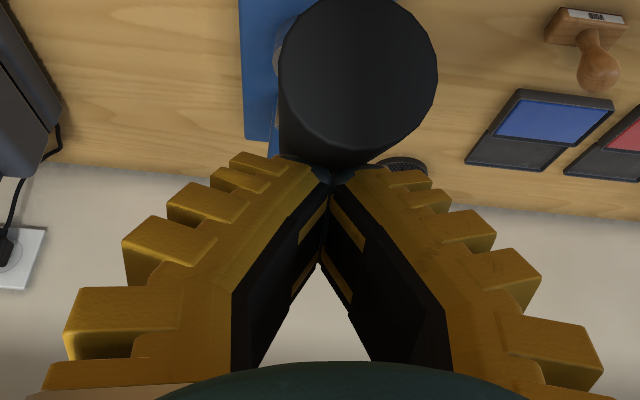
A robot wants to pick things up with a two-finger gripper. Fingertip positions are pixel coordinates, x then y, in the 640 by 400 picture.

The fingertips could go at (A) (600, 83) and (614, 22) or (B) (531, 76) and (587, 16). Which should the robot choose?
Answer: A

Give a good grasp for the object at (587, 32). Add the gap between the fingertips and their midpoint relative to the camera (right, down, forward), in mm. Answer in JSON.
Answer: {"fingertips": [[559, 52], [627, 63]], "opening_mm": 62, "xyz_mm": [231, -120, 381]}

